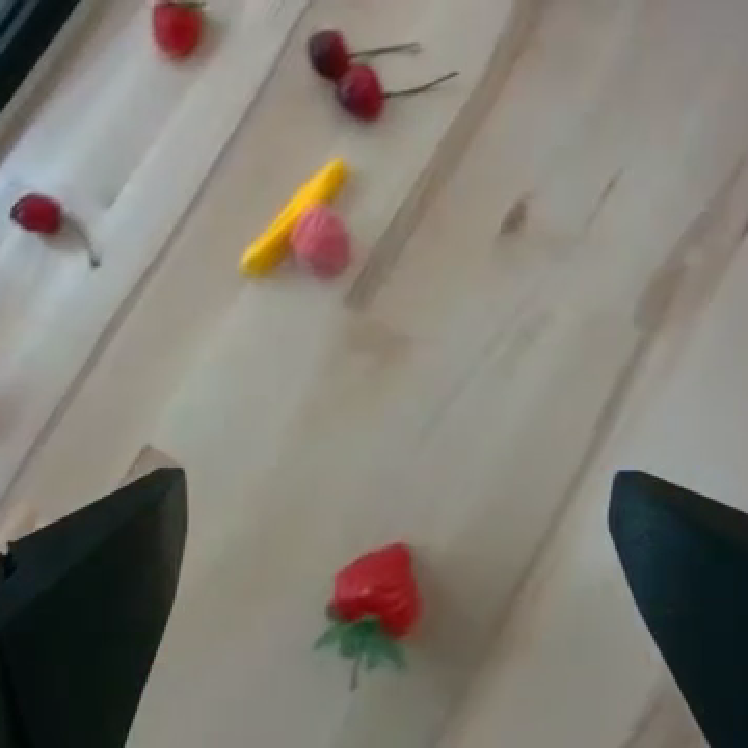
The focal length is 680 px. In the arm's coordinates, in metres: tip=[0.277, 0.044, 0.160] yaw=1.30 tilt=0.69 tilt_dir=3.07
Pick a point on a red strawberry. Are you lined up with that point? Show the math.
Red strawberry: at (372, 609)
Spot straight below the gripper: (437, 561)
Error right in the picture ≈ -0.022 m
Error up in the picture ≈ -0.018 m
Picture right, in the arm's axes = (cos(yaw), sin(yaw)) = (cos(1.30), sin(1.30)) = (0.267, 0.964)
Picture up, in the arm's axes = (-sin(yaw), cos(yaw)) = (-0.964, 0.267)
Move = error right × picture right + error up × picture up = -0.022 × (0.267, 0.964) + (-0.018) × (-0.964, 0.267) = (0.011, -0.026) m
New position = tip + move = (0.277, 0.044) + (0.011, -0.026) = (0.288, 0.018) m
Length of the move = √(0.011² + (-0.026)²) = 0.028 m
Lined up (within 0.02 m)? 0.028 ≥ 0.02, so no
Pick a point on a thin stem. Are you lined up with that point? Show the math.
Thin stem: at (447, 75)
Spot straight below the gripper: (437, 561)
Error right in the picture ≈ 0.016 m
Error up in the picture ≈ 0.218 m
Picture right, in the arm's axes = (cos(yaw), sin(yaw)) = (cos(1.30), sin(1.30)) = (0.267, 0.964)
Picture up, in the arm's axes = (-sin(yaw), cos(yaw)) = (-0.964, 0.267)
Move = error right × picture right + error up × picture up = 0.016 × (0.267, 0.964) + 0.218 × (-0.964, 0.267) = (-0.206, 0.074) m
New position = tip + move = (0.277, 0.044) + (-0.206, 0.074) = (0.071, 0.118) m
Length of the move = √((-0.206)² + 0.074²) = 0.219 m
Lined up (within 0.02 m)? 0.219 ≥ 0.02, so no
